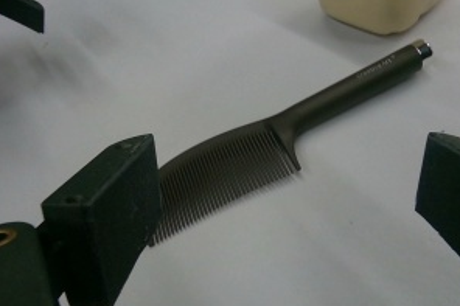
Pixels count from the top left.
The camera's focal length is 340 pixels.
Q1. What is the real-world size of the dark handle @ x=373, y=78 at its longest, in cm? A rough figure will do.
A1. I make the dark handle @ x=373, y=78 about 11 centimeters.

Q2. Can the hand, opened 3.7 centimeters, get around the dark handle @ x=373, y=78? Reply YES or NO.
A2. YES.

